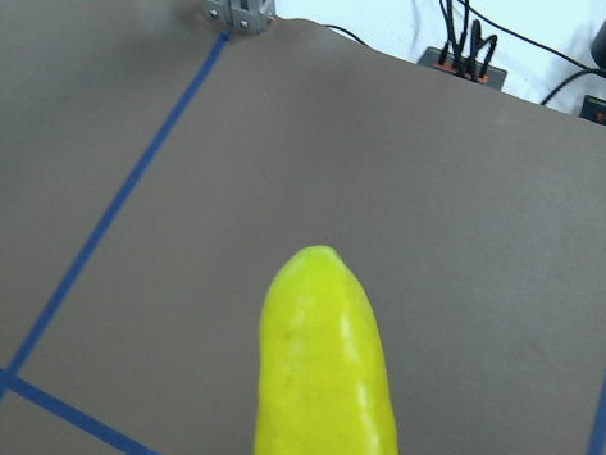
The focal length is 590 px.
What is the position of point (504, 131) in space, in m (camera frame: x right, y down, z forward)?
(0.173, -0.083, 0.515)

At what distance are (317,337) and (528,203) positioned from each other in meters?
0.378

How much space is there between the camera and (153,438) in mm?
406

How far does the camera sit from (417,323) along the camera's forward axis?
17.37 inches

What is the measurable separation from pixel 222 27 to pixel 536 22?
38.1cm

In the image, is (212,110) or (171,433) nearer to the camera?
(171,433)

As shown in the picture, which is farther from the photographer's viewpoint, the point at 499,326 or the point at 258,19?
the point at 258,19

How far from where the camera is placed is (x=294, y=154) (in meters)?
0.509

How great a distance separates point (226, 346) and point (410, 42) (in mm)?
444

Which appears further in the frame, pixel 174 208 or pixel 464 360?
pixel 174 208

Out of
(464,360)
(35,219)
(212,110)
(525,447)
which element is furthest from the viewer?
(212,110)

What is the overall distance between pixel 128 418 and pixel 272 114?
0.280 metres

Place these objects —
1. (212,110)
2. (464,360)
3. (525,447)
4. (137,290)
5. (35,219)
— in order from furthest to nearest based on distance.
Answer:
1. (212,110)
2. (35,219)
3. (137,290)
4. (464,360)
5. (525,447)

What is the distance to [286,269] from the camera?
17.8 centimetres

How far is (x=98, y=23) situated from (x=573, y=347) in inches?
20.26

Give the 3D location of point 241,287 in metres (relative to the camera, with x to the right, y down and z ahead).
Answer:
(-0.048, 0.047, 0.456)

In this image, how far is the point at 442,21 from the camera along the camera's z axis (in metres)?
0.715

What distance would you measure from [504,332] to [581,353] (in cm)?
5.4

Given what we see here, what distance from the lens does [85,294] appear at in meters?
0.456

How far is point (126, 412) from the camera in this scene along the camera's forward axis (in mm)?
415

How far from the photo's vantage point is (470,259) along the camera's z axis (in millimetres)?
464

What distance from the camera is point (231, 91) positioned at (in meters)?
0.541

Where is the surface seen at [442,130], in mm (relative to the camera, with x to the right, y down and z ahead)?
(121, -84, 517)
